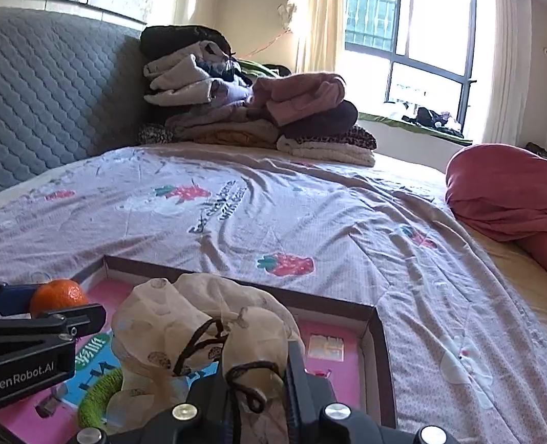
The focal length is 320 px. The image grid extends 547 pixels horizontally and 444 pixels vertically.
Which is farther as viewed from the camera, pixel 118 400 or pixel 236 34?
pixel 236 34

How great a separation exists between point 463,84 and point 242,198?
348.6 cm

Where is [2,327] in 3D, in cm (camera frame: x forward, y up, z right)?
(8.9, -3.9, -11.4)

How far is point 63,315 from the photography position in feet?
0.425

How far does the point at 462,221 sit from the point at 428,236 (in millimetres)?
237

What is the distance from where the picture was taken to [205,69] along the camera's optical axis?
123.8 centimetres

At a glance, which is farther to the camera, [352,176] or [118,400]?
[352,176]

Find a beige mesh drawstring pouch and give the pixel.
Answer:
(208, 322)

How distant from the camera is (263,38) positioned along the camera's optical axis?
2421mm

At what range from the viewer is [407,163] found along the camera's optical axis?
143.4 centimetres

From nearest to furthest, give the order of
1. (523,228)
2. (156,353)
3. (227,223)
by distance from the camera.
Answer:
(156,353) → (227,223) → (523,228)

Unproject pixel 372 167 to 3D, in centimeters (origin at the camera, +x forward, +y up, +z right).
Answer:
(119.0, 22.3, 38.6)

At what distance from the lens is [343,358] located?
0.251m

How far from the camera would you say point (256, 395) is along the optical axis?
3.23 inches

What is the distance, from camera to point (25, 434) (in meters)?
0.127

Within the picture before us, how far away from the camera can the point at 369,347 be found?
10.10 inches

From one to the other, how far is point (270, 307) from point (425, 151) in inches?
115.19

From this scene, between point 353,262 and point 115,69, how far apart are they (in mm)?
1217
